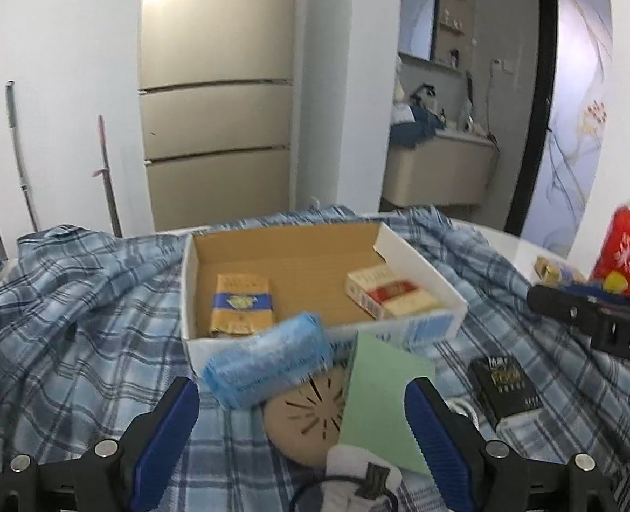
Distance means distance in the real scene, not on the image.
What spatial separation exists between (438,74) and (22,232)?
255.7 centimetres

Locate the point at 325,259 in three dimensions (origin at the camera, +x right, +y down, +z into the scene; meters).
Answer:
(0.012, 0.004, 0.402)

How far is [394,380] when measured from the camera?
0.694 feet

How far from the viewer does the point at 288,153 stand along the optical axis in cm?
117.9

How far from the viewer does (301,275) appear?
1.207 feet

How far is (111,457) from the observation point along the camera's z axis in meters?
0.06

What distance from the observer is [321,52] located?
1334mm

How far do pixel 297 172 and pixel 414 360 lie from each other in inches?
64.96

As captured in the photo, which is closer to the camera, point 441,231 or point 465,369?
point 465,369

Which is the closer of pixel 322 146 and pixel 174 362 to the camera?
pixel 174 362

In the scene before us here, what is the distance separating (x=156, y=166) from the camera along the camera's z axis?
3.281ft

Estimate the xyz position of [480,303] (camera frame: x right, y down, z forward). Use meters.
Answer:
(0.190, 0.050, 0.343)

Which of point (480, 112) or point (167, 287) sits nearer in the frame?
point (167, 287)

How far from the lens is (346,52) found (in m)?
1.17

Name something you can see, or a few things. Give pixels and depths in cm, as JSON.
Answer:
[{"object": "red-and-white pack", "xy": [386, 290], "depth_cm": 31.4}, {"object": "open cardboard box", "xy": [410, 253], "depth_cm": 36.1}, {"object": "tan round disc", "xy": [308, 417], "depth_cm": 19.3}, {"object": "yellow pack", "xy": [241, 304], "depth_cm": 28.2}, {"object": "green card", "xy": [383, 393], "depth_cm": 19.9}, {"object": "blue plaid shirt", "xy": [49, 339], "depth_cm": 21.2}]

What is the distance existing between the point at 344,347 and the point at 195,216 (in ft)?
3.36

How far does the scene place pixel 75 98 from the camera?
1088 millimetres

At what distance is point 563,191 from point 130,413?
2.13 meters
